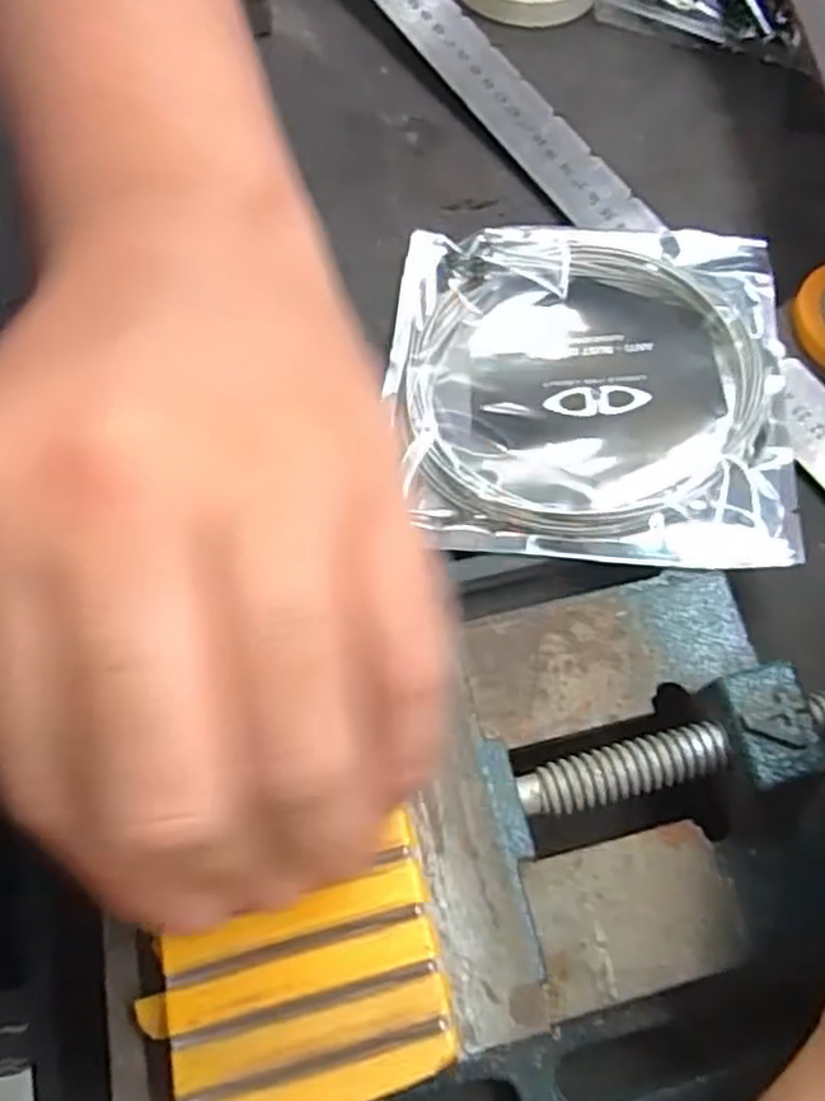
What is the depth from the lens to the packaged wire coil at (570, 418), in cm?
31.4
